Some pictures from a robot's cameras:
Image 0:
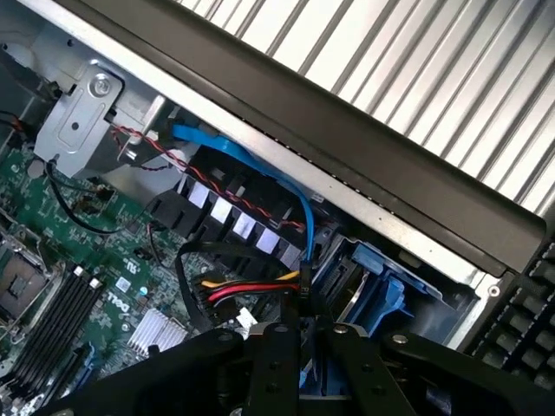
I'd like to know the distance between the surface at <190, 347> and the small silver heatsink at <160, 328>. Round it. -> ~10 inches
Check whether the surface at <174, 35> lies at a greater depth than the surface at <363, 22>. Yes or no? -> no
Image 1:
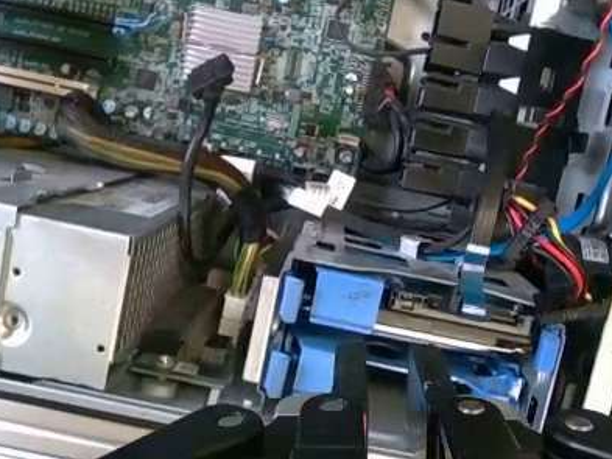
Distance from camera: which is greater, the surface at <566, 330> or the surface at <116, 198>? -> the surface at <116, 198>
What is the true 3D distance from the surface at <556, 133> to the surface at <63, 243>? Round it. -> ~9 inches
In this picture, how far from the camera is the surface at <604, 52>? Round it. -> ~11 inches
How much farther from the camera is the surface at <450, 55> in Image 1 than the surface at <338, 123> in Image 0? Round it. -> 5 inches
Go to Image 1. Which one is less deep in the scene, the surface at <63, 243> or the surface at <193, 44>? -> the surface at <63, 243>
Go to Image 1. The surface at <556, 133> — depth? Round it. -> ~11 inches
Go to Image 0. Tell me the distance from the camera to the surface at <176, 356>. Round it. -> ~4 inches
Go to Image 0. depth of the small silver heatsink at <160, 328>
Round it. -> ~13 inches
